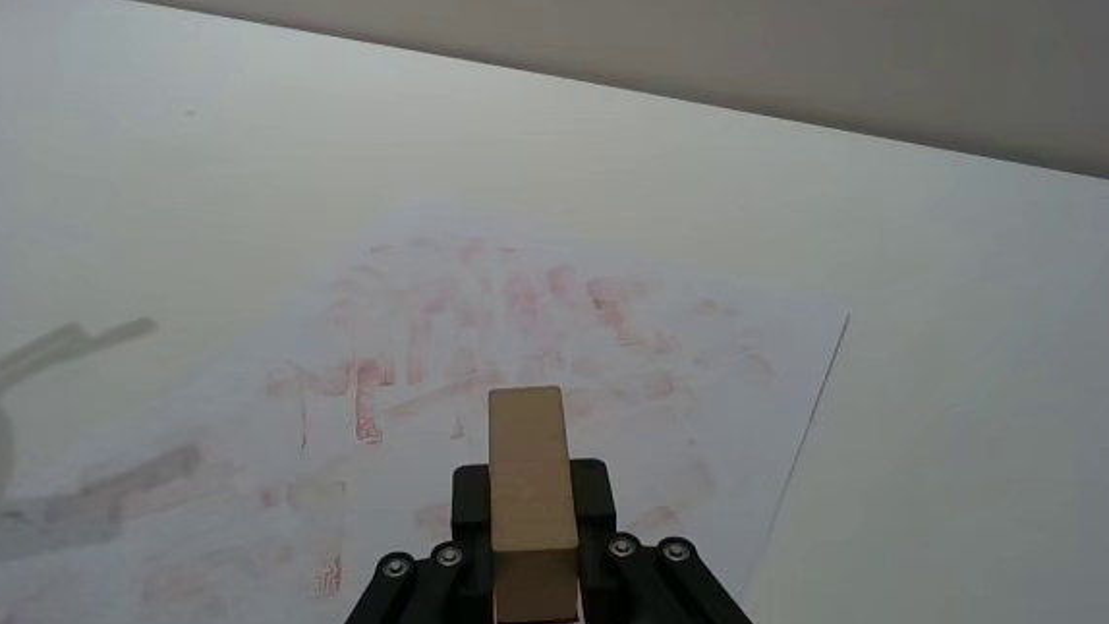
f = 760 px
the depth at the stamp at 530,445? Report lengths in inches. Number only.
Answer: 6.9
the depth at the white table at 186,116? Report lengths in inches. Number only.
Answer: 18.3
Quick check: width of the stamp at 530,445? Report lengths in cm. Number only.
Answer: 1.8
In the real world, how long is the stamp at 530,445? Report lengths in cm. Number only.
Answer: 5.3
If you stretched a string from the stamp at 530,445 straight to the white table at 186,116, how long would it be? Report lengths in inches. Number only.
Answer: 15.0
